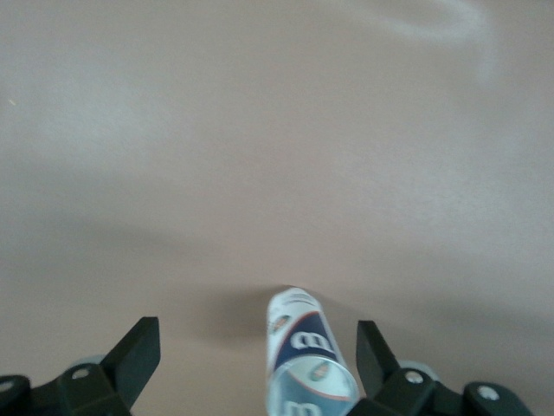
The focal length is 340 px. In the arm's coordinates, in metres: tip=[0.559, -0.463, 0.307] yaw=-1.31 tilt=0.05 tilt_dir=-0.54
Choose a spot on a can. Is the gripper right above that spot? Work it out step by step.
Can: pixel (303, 350)
Going straight down, the gripper lands at: (264, 244)
Offset right in the image ≈ 0.033 m
Offset up in the image ≈ -0.065 m
Image right, in the arm's axes = (cos(yaw), sin(yaw)) = (cos(-1.31), sin(-1.31)) = (0.258, -0.966)
Image up, in the arm's axes = (-sin(yaw), cos(yaw)) = (0.966, 0.258)
Move = offset right × image right + offset up × image up = 0.033 × (0.258, -0.966) + (-0.065) × (0.966, 0.258) = (-0.054, -0.049) m
New position = tip + move = (0.559, -0.463) + (-0.054, -0.049) = (0.505, -0.512) m
Length of the move = √((-0.054)² + (-0.049)²) = 0.073 m
Lined up (within 0.02 m)? 0.073 ≥ 0.02, so no
